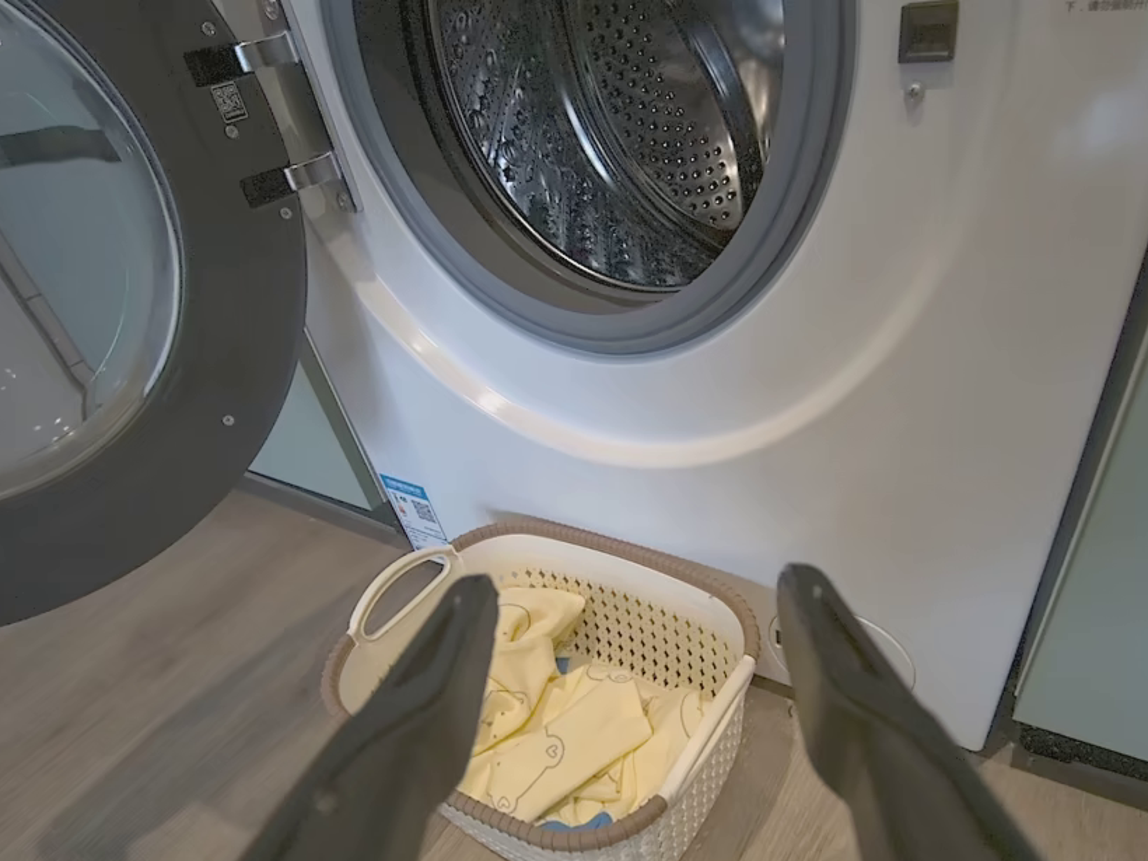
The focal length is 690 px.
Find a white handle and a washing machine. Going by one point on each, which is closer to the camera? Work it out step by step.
White handle: at (409, 562), depth ≈ 55.2 cm
Washing machine: at (595, 326), depth ≈ 45.8 cm
Compare the depths: 45.8 < 55.2
Closer to the camera: washing machine
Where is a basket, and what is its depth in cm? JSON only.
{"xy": [664, 620], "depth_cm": 55.7}
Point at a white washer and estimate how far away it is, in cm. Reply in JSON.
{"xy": [844, 436], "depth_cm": 38.7}
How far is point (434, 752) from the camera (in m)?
0.079
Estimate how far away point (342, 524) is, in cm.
92.1
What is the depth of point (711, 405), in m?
0.445
